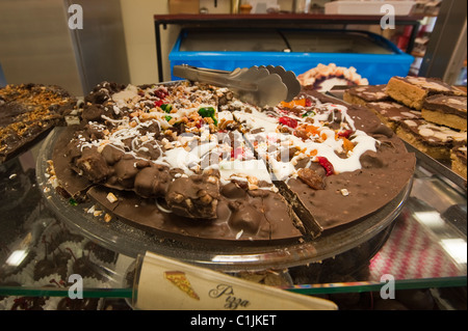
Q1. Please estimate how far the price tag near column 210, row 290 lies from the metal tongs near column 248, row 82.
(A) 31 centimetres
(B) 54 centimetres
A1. A

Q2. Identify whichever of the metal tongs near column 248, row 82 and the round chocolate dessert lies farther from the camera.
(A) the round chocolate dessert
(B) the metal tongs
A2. B

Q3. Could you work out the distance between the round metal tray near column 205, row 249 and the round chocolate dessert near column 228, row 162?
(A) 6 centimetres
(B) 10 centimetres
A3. B

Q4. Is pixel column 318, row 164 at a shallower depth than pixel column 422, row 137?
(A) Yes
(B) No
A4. A

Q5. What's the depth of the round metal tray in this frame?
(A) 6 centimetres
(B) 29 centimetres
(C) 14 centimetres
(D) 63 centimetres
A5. B

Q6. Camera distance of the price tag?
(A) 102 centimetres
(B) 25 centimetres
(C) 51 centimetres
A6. B

